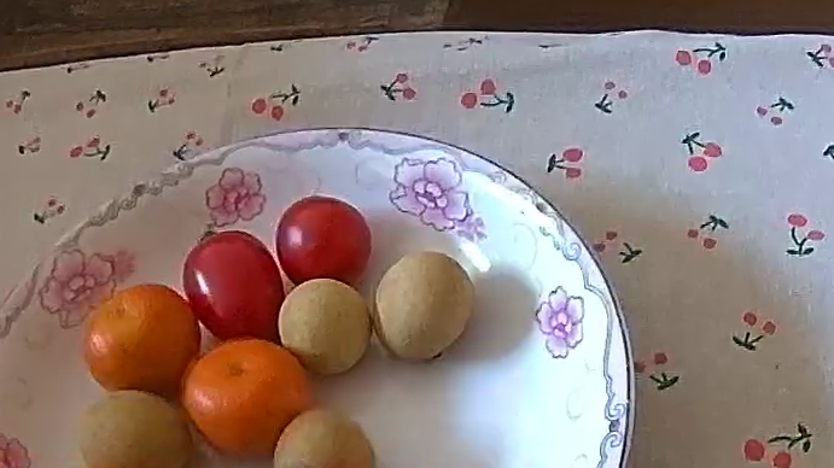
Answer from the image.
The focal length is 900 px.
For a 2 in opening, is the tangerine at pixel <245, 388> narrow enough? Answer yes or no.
Yes.
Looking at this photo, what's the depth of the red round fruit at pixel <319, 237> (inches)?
10.2 in.
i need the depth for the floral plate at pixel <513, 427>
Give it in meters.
0.233 m.
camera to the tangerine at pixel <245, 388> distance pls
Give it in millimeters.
231 mm.
